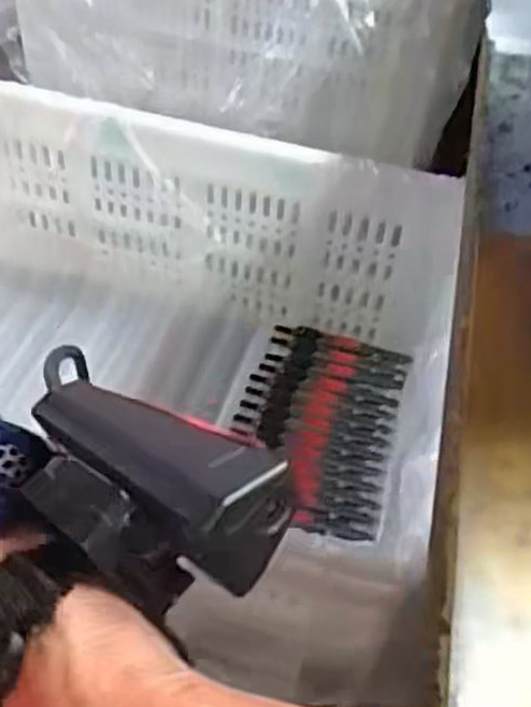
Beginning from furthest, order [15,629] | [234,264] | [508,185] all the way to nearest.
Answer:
[234,264] → [508,185] → [15,629]

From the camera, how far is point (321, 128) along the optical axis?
881 millimetres

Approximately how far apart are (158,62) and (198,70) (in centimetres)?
4.3

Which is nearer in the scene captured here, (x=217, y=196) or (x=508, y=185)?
(x=508, y=185)

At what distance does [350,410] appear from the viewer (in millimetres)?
677

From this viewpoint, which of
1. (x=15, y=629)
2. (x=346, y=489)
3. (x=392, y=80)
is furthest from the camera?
(x=392, y=80)

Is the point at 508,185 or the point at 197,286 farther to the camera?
the point at 197,286

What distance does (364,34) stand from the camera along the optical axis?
777mm

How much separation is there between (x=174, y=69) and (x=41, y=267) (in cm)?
27.2

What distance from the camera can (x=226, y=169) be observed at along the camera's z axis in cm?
63.4

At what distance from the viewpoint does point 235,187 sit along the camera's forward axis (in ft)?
2.122

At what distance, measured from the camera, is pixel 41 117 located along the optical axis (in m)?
0.655

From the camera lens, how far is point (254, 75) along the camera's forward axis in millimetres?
842

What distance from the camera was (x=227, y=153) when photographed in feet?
2.049

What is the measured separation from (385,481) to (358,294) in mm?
171

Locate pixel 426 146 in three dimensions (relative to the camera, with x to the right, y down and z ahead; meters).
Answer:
(0.175, -0.223, 0.893)

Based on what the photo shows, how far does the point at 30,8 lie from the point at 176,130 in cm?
35.1

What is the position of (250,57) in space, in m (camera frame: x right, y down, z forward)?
(-0.016, -0.302, 0.845)

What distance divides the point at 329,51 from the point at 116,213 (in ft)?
0.884

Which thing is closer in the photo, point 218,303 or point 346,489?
point 346,489

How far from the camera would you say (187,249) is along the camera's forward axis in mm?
710

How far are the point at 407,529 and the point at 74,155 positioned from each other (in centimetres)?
43.6

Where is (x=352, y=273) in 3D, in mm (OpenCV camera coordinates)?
(73, -67, 686)
